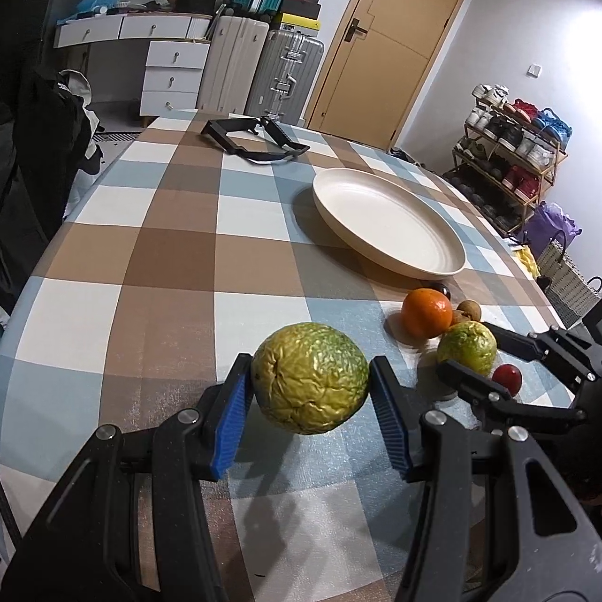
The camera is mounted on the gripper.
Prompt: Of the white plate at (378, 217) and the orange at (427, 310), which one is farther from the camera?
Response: white plate

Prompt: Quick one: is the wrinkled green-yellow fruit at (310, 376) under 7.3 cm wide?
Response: Yes

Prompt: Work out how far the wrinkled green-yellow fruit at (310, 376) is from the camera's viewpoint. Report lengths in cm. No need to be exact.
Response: 10

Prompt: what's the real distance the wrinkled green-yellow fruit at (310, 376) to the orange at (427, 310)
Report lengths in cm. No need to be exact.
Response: 13

